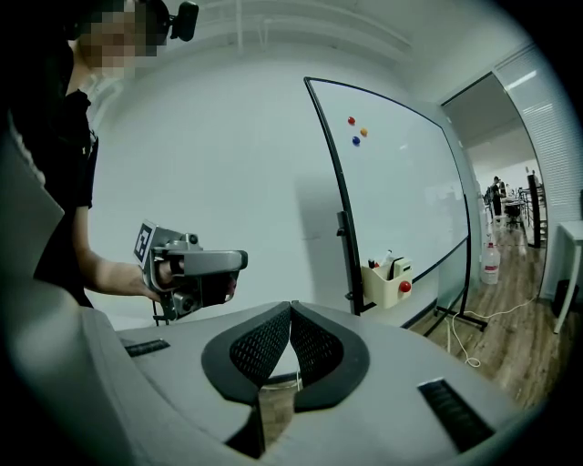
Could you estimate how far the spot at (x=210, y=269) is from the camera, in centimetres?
14.2
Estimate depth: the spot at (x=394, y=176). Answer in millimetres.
425
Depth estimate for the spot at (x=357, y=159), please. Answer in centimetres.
40.1
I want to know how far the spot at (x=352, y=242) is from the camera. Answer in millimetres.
392
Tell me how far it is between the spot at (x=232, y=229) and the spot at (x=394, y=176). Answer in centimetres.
79.4
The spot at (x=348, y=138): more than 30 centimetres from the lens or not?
yes
